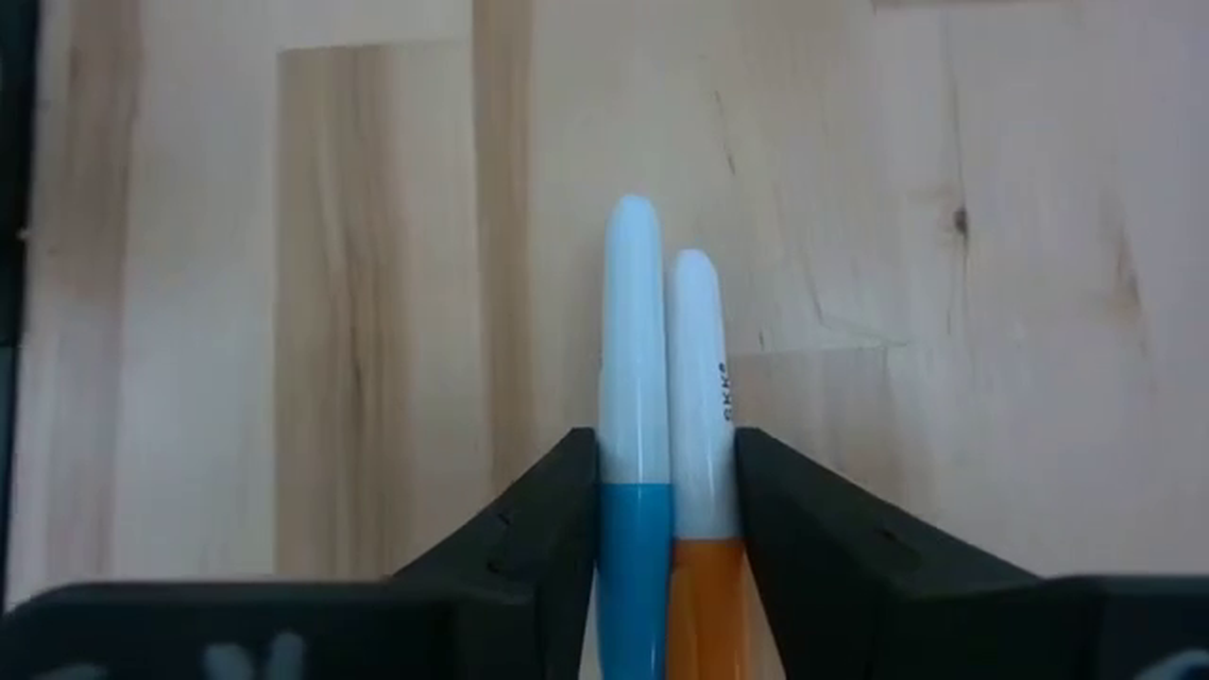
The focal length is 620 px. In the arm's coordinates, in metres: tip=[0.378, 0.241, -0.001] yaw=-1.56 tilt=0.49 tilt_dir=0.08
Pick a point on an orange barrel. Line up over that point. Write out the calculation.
Orange barrel: pixel (698, 378)
Going straight down, the gripper lands at: (666, 448)
Error right in the image ≈ 0.005 m
Error up in the image ≈ 0.012 m
Image right, in the arm's axes = (cos(yaw), sin(yaw)) = (cos(-1.56), sin(-1.56)) = (0.011, -1.000)
Image up, in the arm's axes = (-sin(yaw), cos(yaw)) = (1.000, 0.011)
Move = error right × image right + error up × image up = 0.005 × (0.011, -1.000) + 0.012 × (1.000, 0.011) = (0.012, -0.005) m
Goal = tip + move = (0.378, 0.241) + (0.012, -0.005) = (0.390, 0.236) m
Distance to move = √(0.012² + (-0.005)²) = 0.013 m
Lined up before the move (within 0.02 m)? 0.013 < 0.02, so yes
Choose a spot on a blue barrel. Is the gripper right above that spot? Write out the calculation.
Blue barrel: pixel (633, 359)
Going straight down, the gripper lands at: (666, 448)
Error right in the image ≈ -0.006 m
Error up in the image ≈ 0.015 m
Image right, in the arm's axes = (cos(yaw), sin(yaw)) = (cos(-1.56), sin(-1.56)) = (0.011, -1.000)
Image up, in the arm's axes = (-sin(yaw), cos(yaw)) = (1.000, 0.011)
Move = error right × image right + error up × image up = -0.006 × (0.011, -1.000) + 0.015 × (1.000, 0.011) = (0.015, 0.006) m
Goal = tip + move = (0.378, 0.241) + (0.015, 0.006) = (0.393, 0.247) m
Distance to move = √(0.015² + 0.006²) = 0.016 m
Lined up (within 0.02 m)? 0.016 < 0.02, so yes
